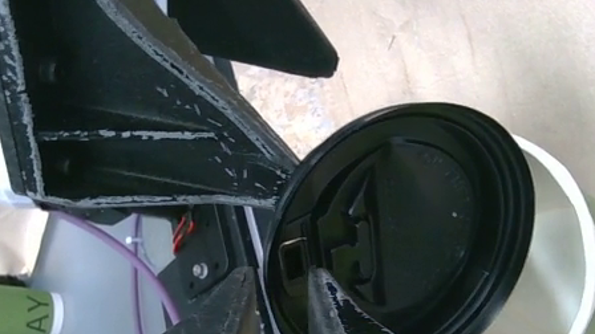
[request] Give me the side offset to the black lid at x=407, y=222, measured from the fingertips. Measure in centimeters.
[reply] The lateral offset of the black lid at x=407, y=222 from the gripper fingertips is 3.8 centimeters right.
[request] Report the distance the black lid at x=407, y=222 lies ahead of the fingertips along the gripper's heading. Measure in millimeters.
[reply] The black lid at x=407, y=222 lies ahead of the gripper tips, along the gripper axis, by 17 millimeters.
